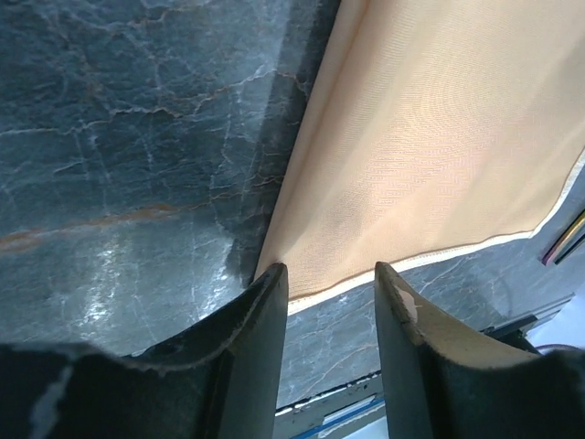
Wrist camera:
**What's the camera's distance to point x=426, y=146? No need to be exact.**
Looks like 16 cm.

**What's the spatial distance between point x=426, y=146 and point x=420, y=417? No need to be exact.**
12 cm or so.

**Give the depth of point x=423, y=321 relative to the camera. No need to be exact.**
About 9 cm from the camera.

